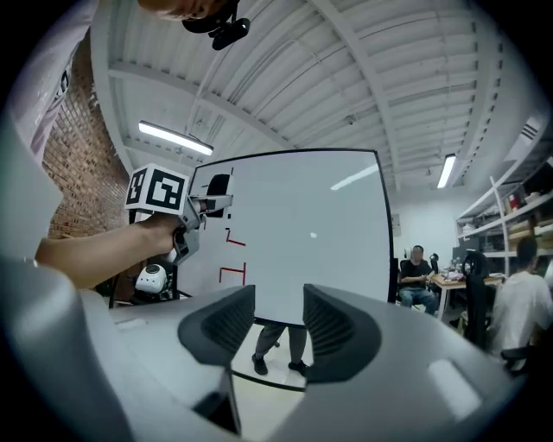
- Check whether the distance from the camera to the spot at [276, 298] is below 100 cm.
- yes
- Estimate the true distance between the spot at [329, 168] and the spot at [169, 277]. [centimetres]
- I get 204 cm.
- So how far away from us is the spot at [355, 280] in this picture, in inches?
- Estimated at 19 in.
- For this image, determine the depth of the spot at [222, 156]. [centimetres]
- Its depth is about 249 cm.
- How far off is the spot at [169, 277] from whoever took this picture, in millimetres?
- Depth: 1309 mm.
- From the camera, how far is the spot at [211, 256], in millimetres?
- It's about 668 mm away.
